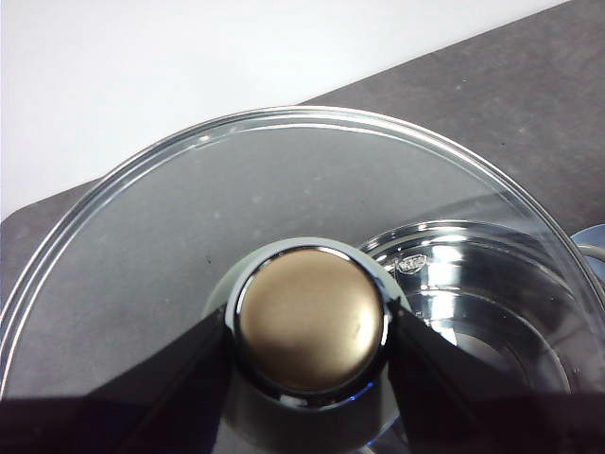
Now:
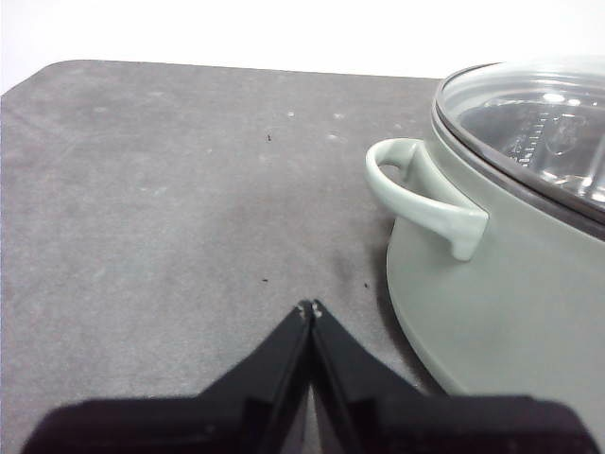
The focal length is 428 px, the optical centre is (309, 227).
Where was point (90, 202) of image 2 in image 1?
hidden
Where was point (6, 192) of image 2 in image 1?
hidden
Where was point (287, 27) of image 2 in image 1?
[186, 114]
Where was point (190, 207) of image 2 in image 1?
hidden
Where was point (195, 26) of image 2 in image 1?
[107, 146]
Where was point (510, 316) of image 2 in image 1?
out of view
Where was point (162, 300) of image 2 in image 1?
out of view
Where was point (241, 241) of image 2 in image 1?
hidden
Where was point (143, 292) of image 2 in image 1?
out of view
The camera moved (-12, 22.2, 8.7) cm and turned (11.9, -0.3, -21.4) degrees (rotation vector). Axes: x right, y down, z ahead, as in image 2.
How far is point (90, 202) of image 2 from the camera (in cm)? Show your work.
Same point in image 1: hidden, so can't triangulate
Depth by eye: about 37.1 cm
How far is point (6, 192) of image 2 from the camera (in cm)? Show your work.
Same point in image 1: hidden, so can't triangulate
Depth by eye: about 37.3 cm
